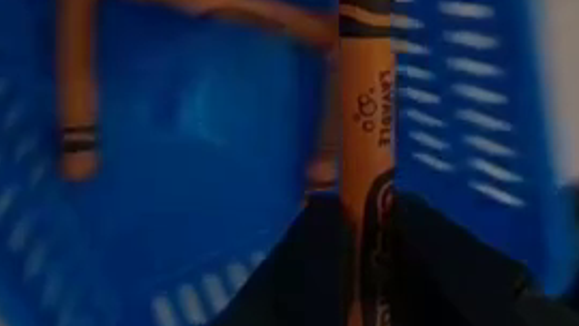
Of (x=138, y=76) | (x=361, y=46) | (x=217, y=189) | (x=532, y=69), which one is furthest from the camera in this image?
(x=217, y=189)

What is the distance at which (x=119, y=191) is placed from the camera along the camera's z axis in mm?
183

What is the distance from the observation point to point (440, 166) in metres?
0.179

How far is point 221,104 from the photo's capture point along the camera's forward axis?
0.184 metres

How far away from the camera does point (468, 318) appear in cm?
6.7

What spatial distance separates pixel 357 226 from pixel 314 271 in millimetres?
21

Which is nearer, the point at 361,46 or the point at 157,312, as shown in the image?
the point at 361,46

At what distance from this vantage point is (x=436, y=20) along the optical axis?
15.6cm

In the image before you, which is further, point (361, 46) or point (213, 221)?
point (213, 221)

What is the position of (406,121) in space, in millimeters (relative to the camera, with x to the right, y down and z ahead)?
(31, -11, 182)

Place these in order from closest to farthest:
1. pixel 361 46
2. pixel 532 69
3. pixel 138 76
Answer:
pixel 361 46
pixel 532 69
pixel 138 76

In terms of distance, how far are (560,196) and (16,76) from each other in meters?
0.127

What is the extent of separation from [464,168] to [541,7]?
71 millimetres

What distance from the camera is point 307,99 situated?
0.193 m

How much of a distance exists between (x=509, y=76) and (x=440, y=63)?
0.067ft

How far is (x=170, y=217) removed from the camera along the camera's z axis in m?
0.191

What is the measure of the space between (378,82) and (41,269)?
0.091m

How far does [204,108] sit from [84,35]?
4.0 cm

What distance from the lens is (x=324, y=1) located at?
0.179 m

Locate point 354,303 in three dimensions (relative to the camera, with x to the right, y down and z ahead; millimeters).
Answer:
(9, 19, 99)

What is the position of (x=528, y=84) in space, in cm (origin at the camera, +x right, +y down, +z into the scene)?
(5.0, -1.6, 14.2)

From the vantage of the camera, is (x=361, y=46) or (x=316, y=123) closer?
(x=361, y=46)

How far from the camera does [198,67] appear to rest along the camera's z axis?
0.177 m
